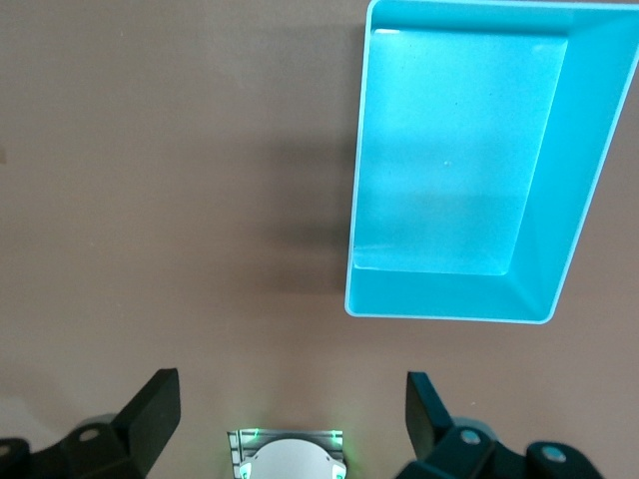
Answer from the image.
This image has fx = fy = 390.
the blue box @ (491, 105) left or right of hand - Right
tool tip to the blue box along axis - 12.0 inches
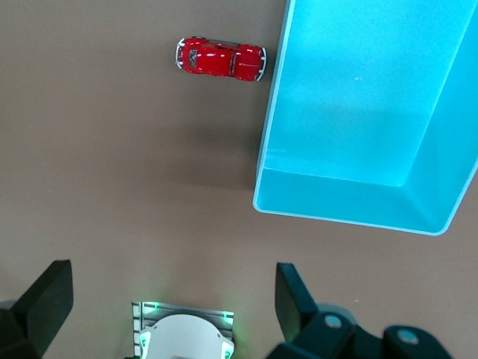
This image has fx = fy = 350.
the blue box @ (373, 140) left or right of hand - Right
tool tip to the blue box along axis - 12.9 inches
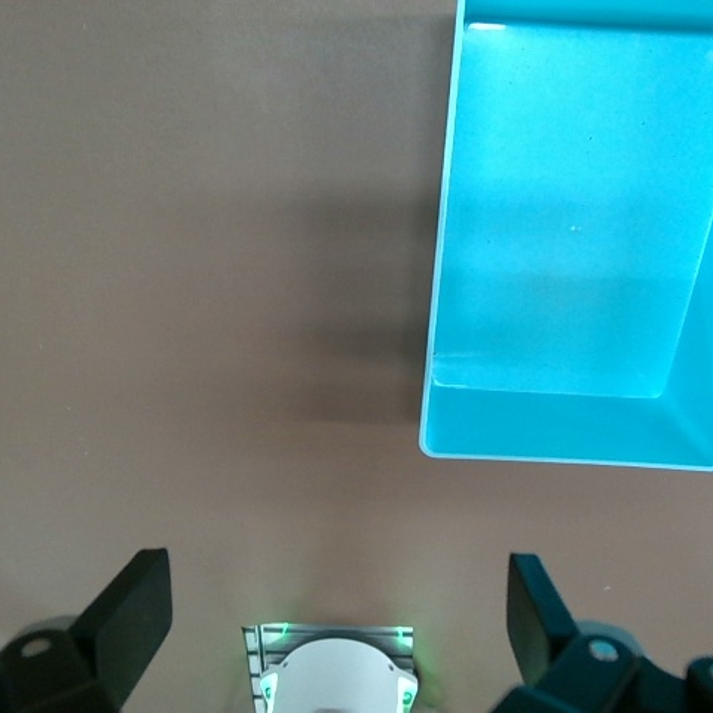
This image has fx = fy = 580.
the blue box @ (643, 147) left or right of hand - Right
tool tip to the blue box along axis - 11.9 inches
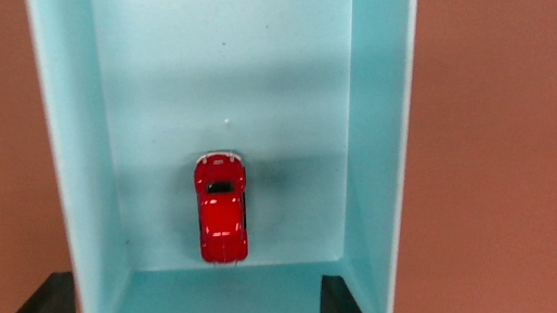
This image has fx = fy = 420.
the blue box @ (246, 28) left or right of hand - Right
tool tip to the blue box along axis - 8.4 inches
